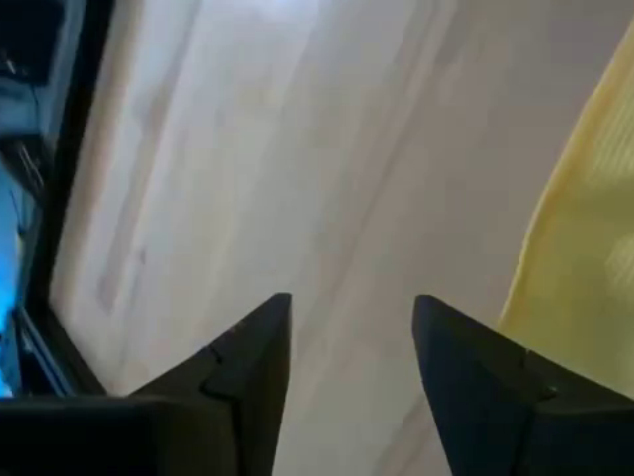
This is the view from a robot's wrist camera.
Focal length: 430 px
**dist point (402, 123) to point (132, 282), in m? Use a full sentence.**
Point (402, 123) and point (132, 282) sit about 0.188 m from each other.

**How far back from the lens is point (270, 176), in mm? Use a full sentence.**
In this image, the depth of point (270, 176) is roughly 199 mm.

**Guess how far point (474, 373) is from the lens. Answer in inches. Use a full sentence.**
Point (474, 373) lies at roughly 2.9 in from the camera.

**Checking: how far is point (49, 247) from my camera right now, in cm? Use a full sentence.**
In this image, the depth of point (49, 247) is roughly 32.1 cm.

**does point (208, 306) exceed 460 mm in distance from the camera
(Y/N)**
N

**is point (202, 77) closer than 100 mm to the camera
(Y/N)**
N

